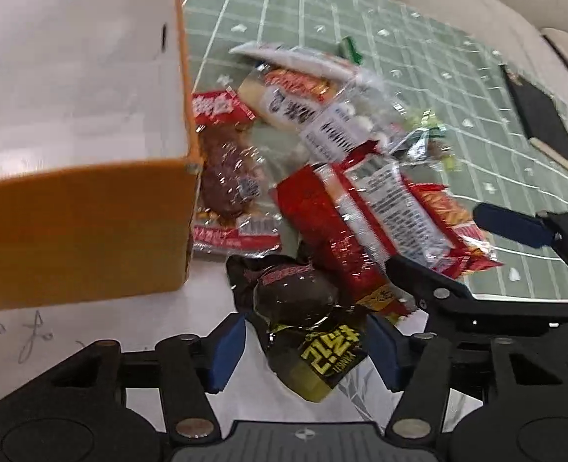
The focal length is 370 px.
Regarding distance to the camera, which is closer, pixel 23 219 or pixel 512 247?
pixel 23 219

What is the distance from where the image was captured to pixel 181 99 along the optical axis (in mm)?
131

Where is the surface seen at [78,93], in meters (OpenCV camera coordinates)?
(-0.166, -0.109, 0.246)

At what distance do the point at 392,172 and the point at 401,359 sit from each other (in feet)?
0.482

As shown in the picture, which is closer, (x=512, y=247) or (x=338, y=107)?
(x=338, y=107)

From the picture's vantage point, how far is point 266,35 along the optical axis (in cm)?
35.3

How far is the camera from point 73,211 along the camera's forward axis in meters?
0.111

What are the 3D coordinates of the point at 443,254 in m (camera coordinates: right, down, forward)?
(0.095, 0.014, 0.205)

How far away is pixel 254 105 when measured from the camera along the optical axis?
0.272m

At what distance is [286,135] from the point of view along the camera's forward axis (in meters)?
0.284

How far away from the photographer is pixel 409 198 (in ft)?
0.708

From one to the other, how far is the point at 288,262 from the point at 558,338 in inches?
5.88

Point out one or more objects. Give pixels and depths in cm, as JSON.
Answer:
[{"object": "open orange box", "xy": [56, 220], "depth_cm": 11.2}]

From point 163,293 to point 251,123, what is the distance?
0.471 feet

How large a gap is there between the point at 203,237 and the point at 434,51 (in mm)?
453

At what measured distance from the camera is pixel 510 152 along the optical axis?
38.8 cm

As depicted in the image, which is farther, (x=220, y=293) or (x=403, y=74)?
(x=403, y=74)

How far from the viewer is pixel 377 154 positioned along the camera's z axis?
0.231m
